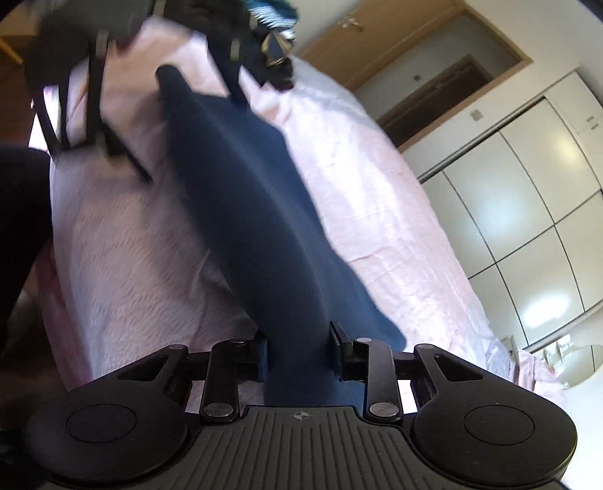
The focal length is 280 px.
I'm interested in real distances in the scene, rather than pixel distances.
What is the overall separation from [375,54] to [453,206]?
1.58 m

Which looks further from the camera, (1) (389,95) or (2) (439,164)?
(1) (389,95)

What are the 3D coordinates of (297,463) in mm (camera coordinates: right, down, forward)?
(-1, 35, 40)

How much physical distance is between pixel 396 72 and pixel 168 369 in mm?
4038

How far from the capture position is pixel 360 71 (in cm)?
219.4

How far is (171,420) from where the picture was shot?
0.05 meters

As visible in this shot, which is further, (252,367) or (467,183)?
(467,183)

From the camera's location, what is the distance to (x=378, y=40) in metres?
1.84

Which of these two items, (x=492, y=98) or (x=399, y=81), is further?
(x=399, y=81)

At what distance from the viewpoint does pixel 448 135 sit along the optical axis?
206.7cm

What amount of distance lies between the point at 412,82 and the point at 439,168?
1654 mm

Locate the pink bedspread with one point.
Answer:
[377,210]

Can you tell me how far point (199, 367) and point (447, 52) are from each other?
157.07 inches

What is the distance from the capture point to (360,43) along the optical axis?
1.81 meters

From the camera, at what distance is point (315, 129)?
0.60m

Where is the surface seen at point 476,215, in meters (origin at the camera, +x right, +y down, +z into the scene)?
(1.463, -0.393, 2.054)

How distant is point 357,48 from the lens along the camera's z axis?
6.093ft

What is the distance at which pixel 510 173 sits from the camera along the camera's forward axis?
182.0 cm
